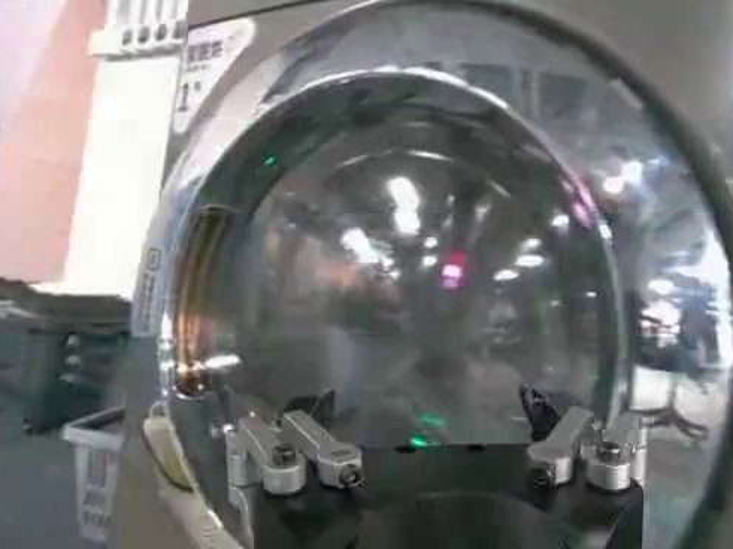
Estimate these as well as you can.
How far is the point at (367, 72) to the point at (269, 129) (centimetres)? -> 11.6 cm
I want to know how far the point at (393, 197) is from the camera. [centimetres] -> 46.2 cm
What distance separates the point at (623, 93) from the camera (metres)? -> 0.334 m
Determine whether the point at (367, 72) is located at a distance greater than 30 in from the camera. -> no
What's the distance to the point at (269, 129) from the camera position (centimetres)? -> 48.6 cm
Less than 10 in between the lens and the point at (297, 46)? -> no
